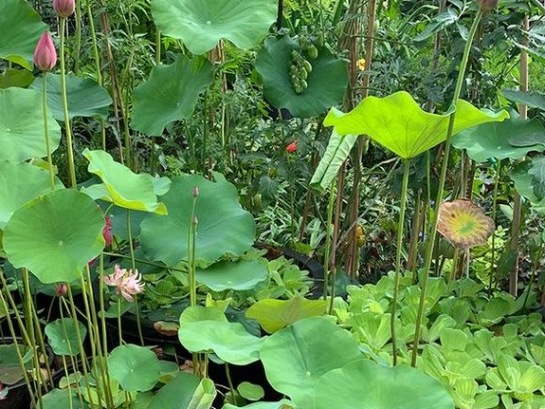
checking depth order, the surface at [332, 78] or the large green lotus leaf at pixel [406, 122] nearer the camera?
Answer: the large green lotus leaf at pixel [406, 122]
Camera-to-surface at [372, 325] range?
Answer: roughly 2.26 m
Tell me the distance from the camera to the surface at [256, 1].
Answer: roughly 2.30 m
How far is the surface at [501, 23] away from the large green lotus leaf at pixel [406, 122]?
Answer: roughly 0.87 m
